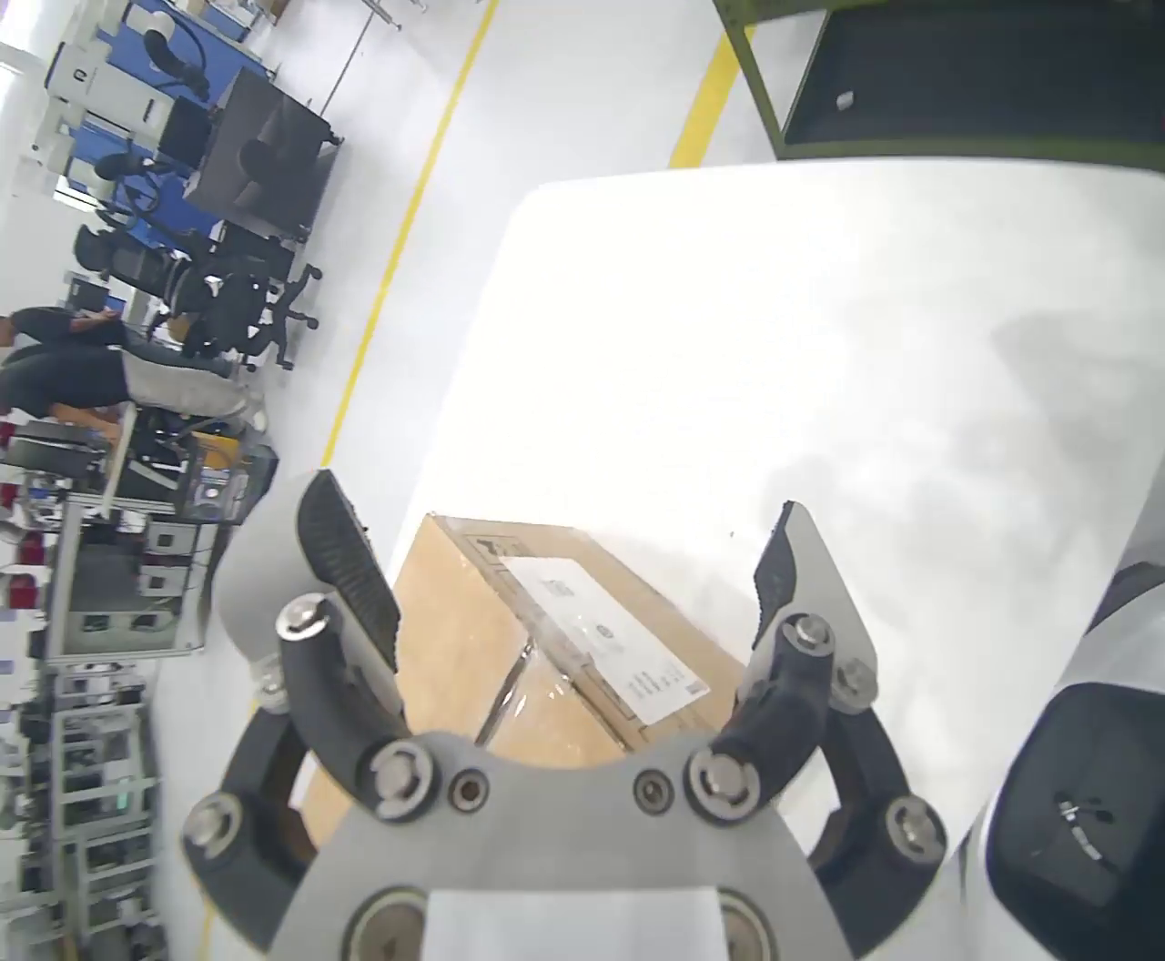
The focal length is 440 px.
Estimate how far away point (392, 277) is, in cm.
196.0
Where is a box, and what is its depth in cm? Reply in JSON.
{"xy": [531, 645], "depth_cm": 21.4}
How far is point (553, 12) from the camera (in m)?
1.549
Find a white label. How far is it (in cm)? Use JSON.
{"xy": [653, 682], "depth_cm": 22.8}
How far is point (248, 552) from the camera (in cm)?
8.7
